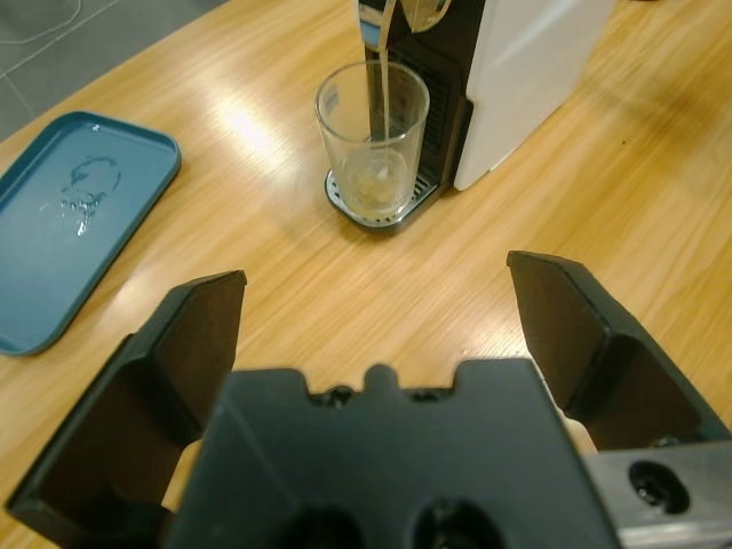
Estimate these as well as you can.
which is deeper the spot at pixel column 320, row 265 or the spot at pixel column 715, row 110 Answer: The spot at pixel column 715, row 110
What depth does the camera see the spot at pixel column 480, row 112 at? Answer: 0.231 m
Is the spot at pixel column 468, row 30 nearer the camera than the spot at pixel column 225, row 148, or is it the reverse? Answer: The spot at pixel column 468, row 30
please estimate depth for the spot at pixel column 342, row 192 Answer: 0.268 m
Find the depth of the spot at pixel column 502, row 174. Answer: 0.327 m
